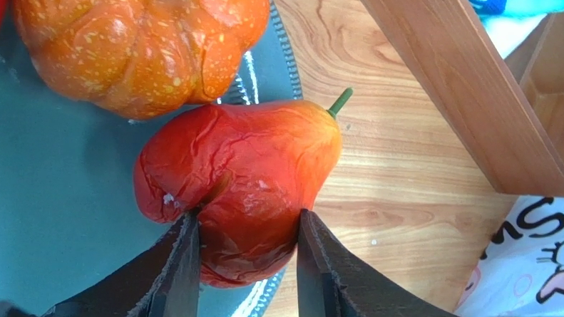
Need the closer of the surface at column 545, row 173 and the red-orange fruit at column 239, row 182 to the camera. It looks like the red-orange fruit at column 239, row 182 is nearer.
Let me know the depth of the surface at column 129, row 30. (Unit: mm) 117 mm, roughly.
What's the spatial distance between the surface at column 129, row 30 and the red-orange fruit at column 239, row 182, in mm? Just about 50 mm.
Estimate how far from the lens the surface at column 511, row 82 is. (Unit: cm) Roughly 24.8 cm.
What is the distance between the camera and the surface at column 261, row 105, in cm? Depth: 15.7 cm.
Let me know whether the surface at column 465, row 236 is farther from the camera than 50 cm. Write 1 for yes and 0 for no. 0
